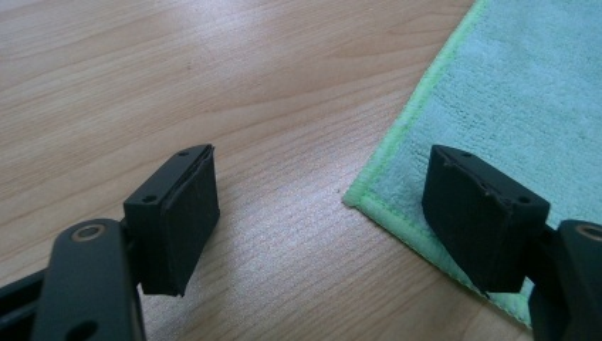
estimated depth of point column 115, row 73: 13.0 centimetres.
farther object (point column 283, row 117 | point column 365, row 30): Point column 365, row 30.
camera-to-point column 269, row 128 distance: 11.9 centimetres.
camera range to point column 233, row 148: 11.5 centimetres.
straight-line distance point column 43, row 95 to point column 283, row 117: 9.8 centimetres.
